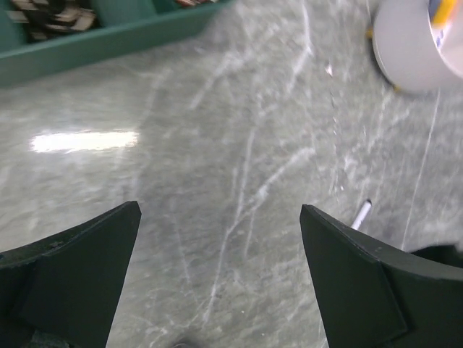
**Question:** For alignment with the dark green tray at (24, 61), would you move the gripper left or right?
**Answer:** Left.

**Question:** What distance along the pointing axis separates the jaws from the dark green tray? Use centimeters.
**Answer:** 11.8 cm.

